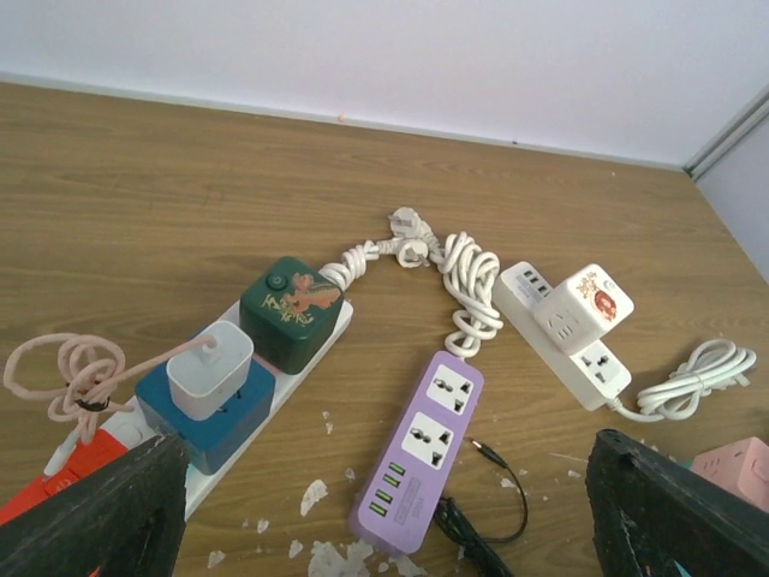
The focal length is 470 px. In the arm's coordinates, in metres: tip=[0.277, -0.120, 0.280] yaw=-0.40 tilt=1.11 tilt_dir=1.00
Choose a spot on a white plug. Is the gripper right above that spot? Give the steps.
White plug: pixel (589, 303)
Going straight down, the gripper lands: below the image
Error right in the image ≈ 0.240 m
Error up in the image ≈ 0.202 m
Image right, in the arm's axes = (cos(yaw), sin(yaw)) = (cos(-0.40), sin(-0.40)) = (0.921, -0.389)
Image up, in the arm's axes = (-sin(yaw), cos(yaw)) = (0.389, 0.921)
Move = error right * image right + error up * image up = 0.240 * (0.921, -0.389) + 0.202 * (0.389, 0.921) = (0.300, 0.093) m
New position = tip + move = (0.277, -0.120) + (0.300, 0.093) = (0.577, -0.027) m
Distance to move = sqrt(0.300^2 + 0.093^2) = 0.314 m
Lined up (within 0.02 m)? 0.314 >= 0.02, so no
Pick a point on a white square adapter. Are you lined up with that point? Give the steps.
White square adapter: pixel (591, 373)
Going straight down, the gripper lands: below the image
Error right in the image ≈ 0.280 m
Error up in the image ≈ 0.172 m
Image right, in the arm's axes = (cos(yaw), sin(yaw)) = (cos(-0.40), sin(-0.40)) = (0.921, -0.389)
Image up, in the arm's axes = (-sin(yaw), cos(yaw)) = (0.389, 0.921)
Move = error right * image right + error up * image up = 0.280 * (0.921, -0.389) + 0.172 * (0.389, 0.921) = (0.325, 0.049) m
New position = tip + move = (0.277, -0.120) + (0.325, 0.049) = (0.602, -0.071) m
Distance to move = sqrt(0.325^2 + 0.049^2) = 0.329 m
Lined up (within 0.02 m)? 0.329 >= 0.02, so no
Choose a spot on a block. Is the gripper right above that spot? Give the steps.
Block: pixel (290, 309)
Going straight down, the gripper lands: below the image
Error right in the image ≈ -0.009 m
Error up in the image ≈ 0.152 m
Image right, in the arm's axes = (cos(yaw), sin(yaw)) = (cos(-0.40), sin(-0.40)) = (0.921, -0.389)
Image up, in the arm's axes = (-sin(yaw), cos(yaw)) = (0.389, 0.921)
Move = error right * image right + error up * image up = -0.009 * (0.921, -0.389) + 0.152 * (0.389, 0.921) = (0.051, 0.143) m
New position = tip + move = (0.277, -0.120) + (0.051, 0.143) = (0.328, 0.023) m
Distance to move = sqrt(0.051^2 + 0.143^2) = 0.152 m
Lined up (within 0.02 m)? 0.152 >= 0.02, so no
